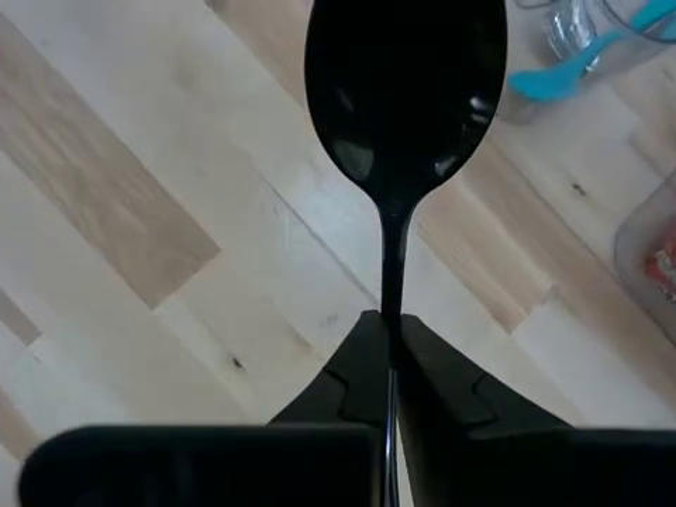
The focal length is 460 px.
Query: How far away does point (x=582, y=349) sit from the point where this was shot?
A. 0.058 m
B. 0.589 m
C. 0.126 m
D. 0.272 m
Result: D
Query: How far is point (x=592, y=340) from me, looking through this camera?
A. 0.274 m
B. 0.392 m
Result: A
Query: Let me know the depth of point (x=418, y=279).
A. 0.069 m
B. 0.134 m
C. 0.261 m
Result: C
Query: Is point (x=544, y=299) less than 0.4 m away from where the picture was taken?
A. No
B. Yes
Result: B
